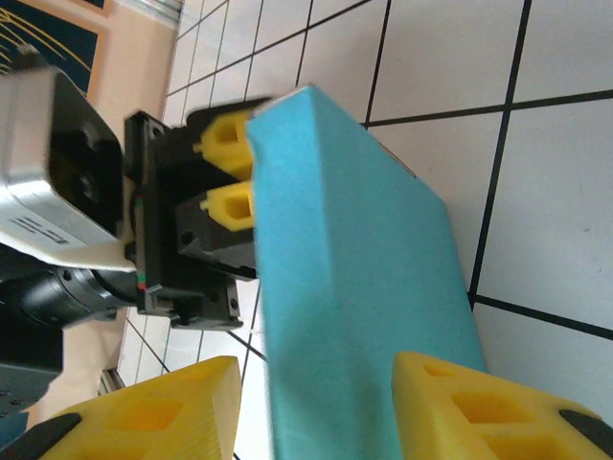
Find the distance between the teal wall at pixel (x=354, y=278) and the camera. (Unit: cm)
10.6 cm

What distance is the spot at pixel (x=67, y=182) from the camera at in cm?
10.9 cm

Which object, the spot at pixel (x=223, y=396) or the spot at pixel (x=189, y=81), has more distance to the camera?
The spot at pixel (x=189, y=81)

